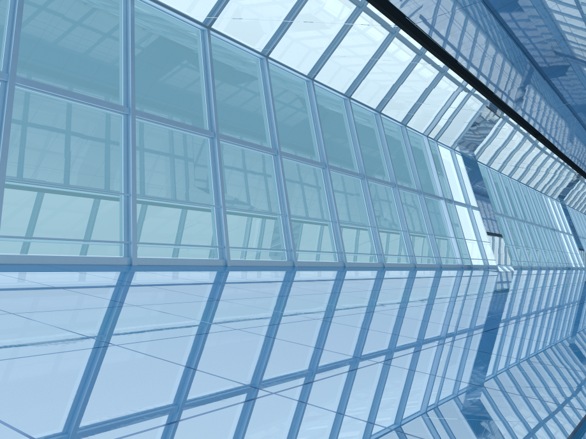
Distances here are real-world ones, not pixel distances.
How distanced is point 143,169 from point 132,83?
148 feet

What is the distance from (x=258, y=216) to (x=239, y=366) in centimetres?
4127

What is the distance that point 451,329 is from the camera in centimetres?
485

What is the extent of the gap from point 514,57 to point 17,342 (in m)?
8.28

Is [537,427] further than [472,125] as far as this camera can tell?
No

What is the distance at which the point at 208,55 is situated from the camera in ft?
34.4

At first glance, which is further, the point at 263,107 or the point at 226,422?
the point at 263,107

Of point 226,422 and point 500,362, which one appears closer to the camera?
point 226,422

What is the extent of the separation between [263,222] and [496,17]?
36881 mm

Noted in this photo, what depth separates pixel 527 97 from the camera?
10.9 meters

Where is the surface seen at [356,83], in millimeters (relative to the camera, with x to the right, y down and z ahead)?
(1548, -3184, 12881)

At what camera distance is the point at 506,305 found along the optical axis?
290 inches

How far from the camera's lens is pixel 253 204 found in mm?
44687

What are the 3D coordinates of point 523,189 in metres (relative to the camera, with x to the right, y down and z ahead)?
(22.31, -2.85, 54.04)

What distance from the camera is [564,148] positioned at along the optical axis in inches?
624

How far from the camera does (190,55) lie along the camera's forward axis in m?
51.2

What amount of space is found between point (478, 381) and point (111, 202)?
5342cm

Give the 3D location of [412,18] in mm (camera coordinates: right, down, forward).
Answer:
(1661, -2677, 7034)

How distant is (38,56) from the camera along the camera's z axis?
182 feet

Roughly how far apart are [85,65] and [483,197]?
47121 millimetres

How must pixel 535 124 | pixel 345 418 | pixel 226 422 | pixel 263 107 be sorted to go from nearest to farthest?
pixel 226 422 → pixel 345 418 → pixel 535 124 → pixel 263 107

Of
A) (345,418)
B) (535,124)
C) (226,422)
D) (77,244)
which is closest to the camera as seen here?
(226,422)

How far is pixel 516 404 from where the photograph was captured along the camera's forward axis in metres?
2.73
